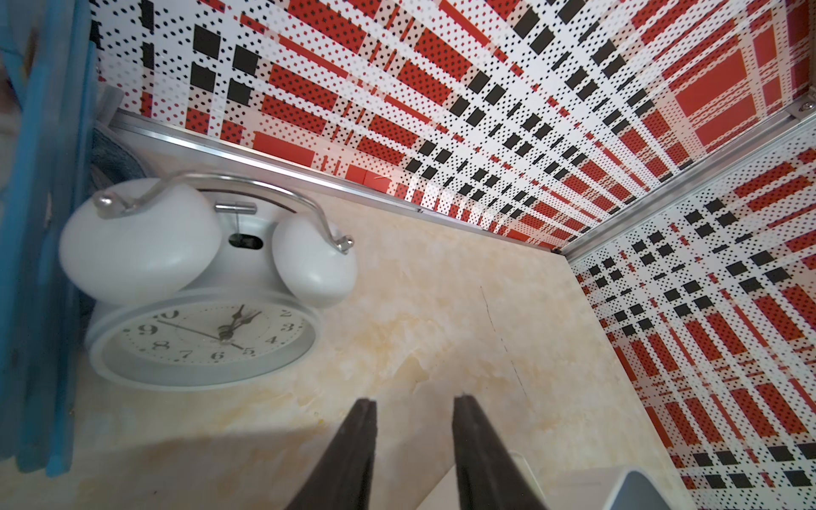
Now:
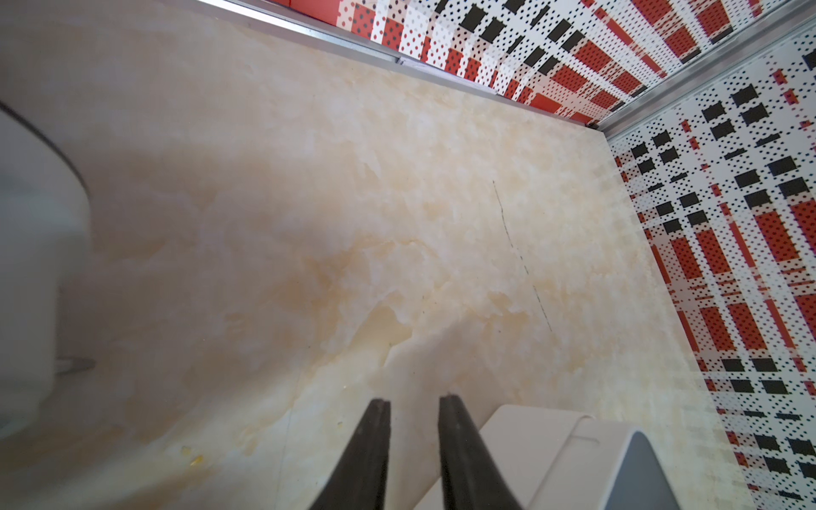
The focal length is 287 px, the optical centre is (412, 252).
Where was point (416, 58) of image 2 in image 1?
[430, 209]
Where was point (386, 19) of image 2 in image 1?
[414, 190]
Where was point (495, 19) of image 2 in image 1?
[479, 190]
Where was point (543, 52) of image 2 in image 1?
[512, 206]
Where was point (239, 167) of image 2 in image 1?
hidden
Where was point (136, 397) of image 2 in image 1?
[298, 380]
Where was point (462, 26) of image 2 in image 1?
[459, 192]
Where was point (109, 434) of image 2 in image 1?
[288, 395]
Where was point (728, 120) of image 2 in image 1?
[650, 253]
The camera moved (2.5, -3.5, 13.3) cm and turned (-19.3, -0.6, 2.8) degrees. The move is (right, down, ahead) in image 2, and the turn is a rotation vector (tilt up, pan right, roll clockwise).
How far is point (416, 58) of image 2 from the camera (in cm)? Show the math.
Match in image 1: (430, 209)
Lens distortion: small, but non-square pixels can throw off triangulation
Depth ~ 30.3 cm
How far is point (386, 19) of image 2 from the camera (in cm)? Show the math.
Match in image 1: (414, 190)
Lens distortion: small, but non-square pixels can throw off triangulation
Depth ~ 27.0 cm
